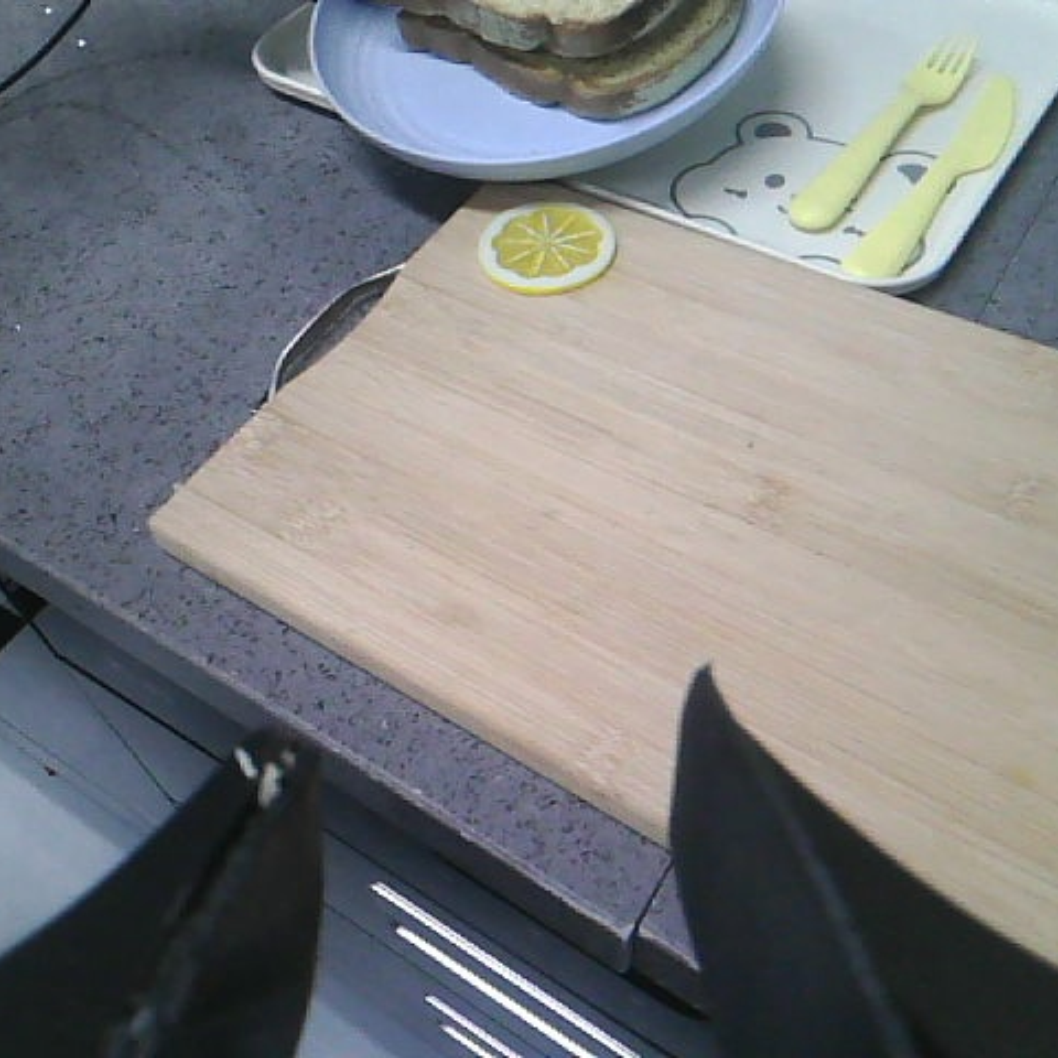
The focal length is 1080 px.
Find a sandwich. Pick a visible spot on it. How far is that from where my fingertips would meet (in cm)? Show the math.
Where the fingertips would meet: pixel (495, 801), depth ≈ 11.7 cm
Sandwich: pixel (602, 60), depth ≈ 49.2 cm
Ahead = object depth - fingertip depth = 49.2 - 11.7 = 37.5 cm
Right of the fingertips ≈ 5.8 cm
Down from the fingertips ≈ -23.1 cm
Straight-line distance = √(ahead² + right² + down²) = √(37.5² + 5.8² + (-23.1)²) = 44.4 cm
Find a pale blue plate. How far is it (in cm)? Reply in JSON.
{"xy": [417, 104], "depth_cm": 53.8}
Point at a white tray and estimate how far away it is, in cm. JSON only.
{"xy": [838, 56], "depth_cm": 55.8}
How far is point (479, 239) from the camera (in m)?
0.47
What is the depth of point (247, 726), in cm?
38.7
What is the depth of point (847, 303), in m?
0.43
